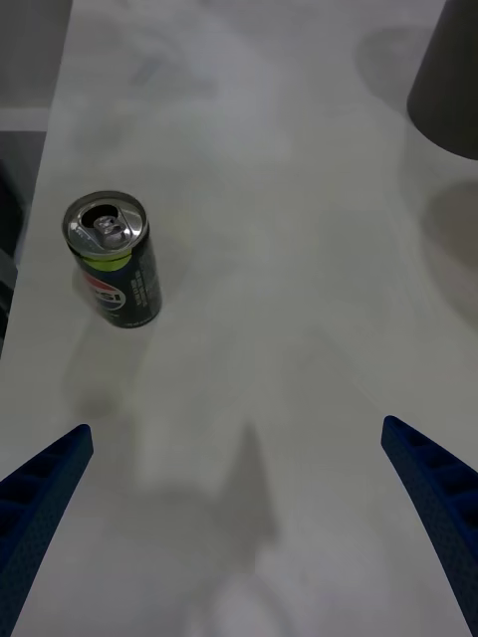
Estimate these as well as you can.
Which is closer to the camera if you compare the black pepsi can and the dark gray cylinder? The black pepsi can
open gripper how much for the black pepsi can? 47 mm
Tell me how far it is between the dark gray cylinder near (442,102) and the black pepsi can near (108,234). 406 mm
